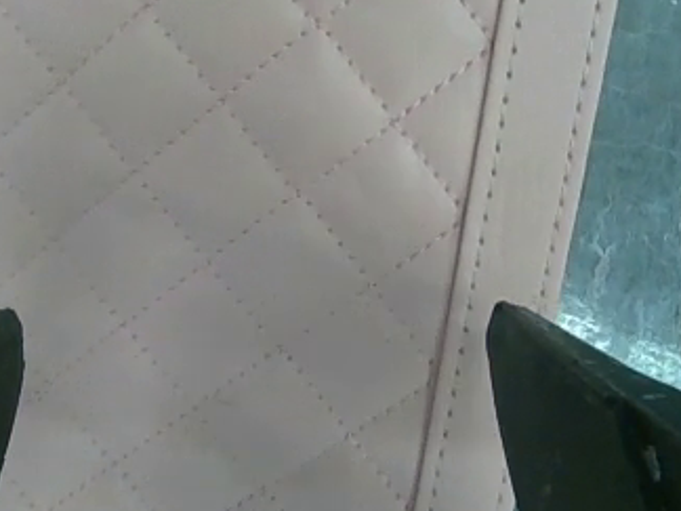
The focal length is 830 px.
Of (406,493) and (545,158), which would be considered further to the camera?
(406,493)

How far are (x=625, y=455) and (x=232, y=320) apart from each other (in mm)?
92

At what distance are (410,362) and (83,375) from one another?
0.232ft

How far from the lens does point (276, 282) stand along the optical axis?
0.168m

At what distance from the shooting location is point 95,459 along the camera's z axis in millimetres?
181

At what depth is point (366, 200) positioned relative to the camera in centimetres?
16.3

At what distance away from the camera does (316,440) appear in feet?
0.578

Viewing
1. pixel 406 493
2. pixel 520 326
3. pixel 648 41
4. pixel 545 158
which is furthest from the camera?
pixel 648 41

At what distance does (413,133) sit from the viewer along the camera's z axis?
15.9 centimetres

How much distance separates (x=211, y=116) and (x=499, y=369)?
0.072 m

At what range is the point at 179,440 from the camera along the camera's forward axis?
0.586 feet

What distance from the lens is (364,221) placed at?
164 mm

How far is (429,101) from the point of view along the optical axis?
0.158m

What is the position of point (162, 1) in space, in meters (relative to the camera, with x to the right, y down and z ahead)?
(-0.035, -0.050, 0.156)

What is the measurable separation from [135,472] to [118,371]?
2.4cm

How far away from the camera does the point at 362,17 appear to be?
155mm

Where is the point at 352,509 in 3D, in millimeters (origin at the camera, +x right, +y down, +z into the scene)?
(2, 54, 180)

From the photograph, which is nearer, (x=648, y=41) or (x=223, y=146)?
(x=223, y=146)

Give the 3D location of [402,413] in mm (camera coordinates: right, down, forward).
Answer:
(12, 32, 174)

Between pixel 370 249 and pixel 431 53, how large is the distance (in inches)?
1.55

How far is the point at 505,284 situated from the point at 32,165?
0.099 m

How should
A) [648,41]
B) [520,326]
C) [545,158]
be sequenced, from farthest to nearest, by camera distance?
[648,41], [545,158], [520,326]

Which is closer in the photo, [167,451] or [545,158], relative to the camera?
[545,158]
